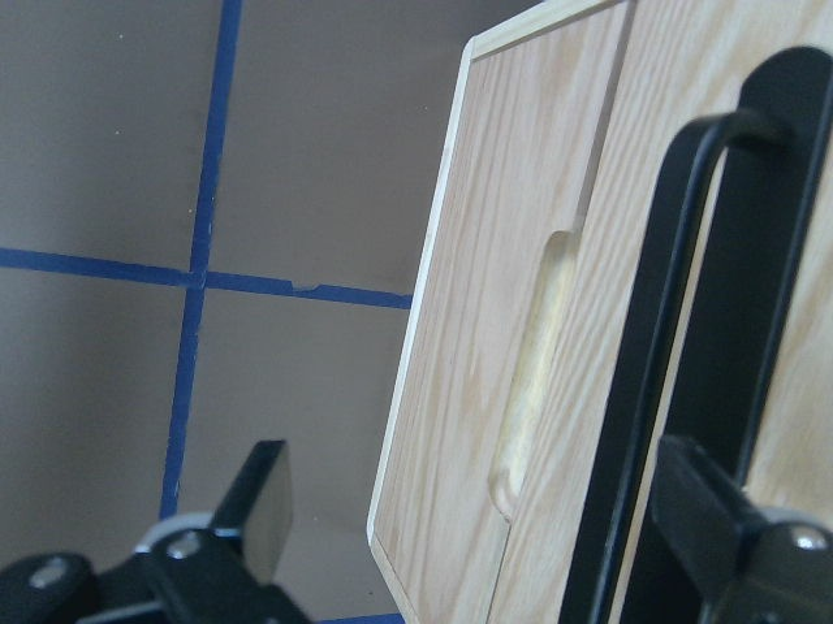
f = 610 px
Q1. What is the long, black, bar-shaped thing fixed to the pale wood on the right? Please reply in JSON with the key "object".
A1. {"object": "handle"}

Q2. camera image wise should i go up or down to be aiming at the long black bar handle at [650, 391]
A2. Up.

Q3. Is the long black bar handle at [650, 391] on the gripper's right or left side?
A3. Right.

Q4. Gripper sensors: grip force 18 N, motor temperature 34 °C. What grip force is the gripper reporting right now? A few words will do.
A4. 18 N

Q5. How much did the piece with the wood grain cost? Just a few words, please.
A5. Can't tell from the photo.

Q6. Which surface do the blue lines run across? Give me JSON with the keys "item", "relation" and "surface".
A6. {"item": "blue lines", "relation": "on", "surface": "grey surface"}

